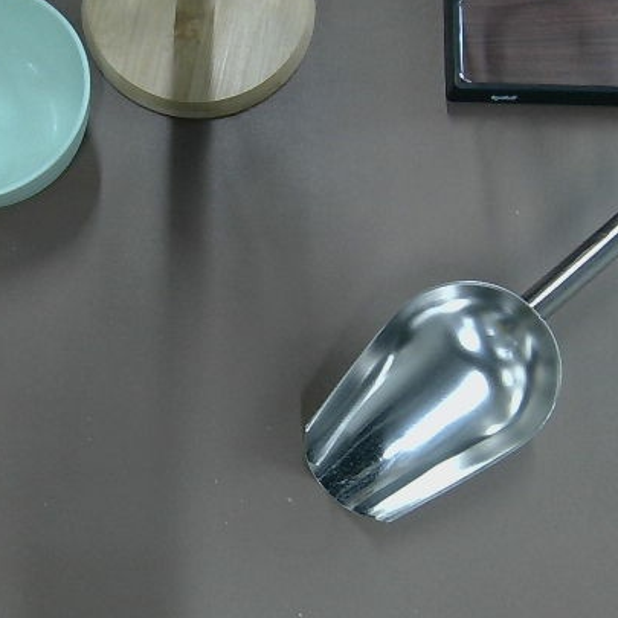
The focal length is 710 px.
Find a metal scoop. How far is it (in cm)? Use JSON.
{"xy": [452, 388], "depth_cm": 39.5}
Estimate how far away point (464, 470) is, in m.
0.38
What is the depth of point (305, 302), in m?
0.43
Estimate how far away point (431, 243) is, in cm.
43.7
